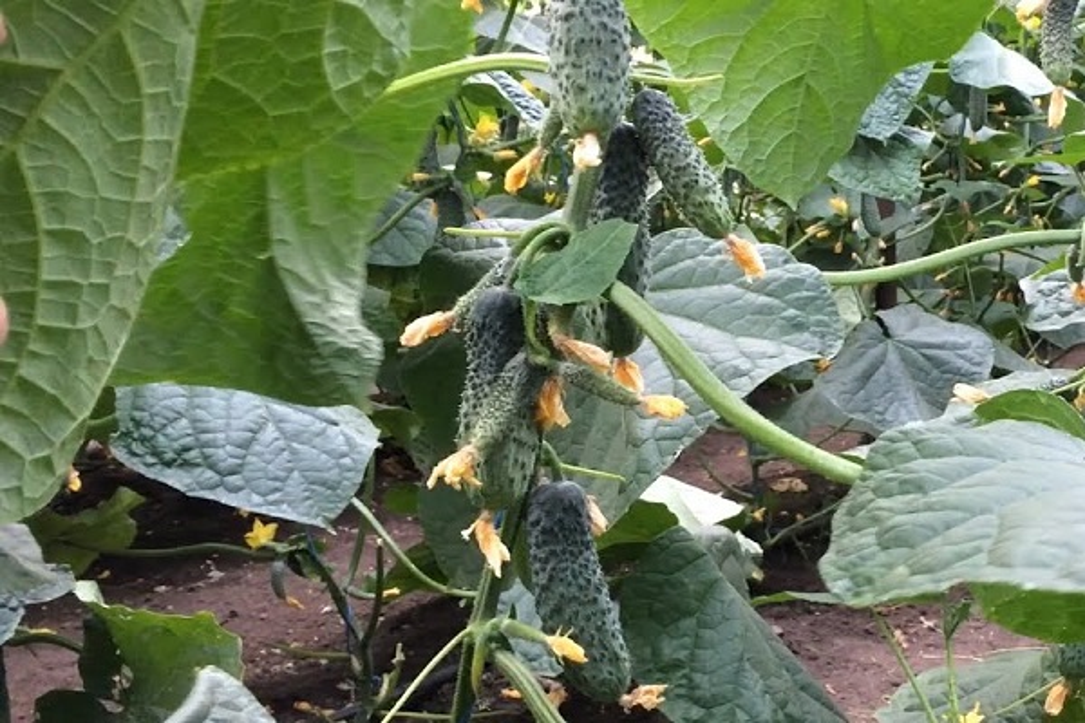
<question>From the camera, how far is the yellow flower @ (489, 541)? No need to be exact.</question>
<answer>0.87 m.</answer>
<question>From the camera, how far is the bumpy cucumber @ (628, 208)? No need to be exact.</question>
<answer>0.87 m.</answer>
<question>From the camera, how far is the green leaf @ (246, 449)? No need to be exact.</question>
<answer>1.05 m.</answer>
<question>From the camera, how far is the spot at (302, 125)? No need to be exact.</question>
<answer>0.55 m.</answer>
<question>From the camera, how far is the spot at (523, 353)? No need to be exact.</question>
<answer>0.85 m.</answer>
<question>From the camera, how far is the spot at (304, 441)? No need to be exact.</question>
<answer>1.05 m.</answer>
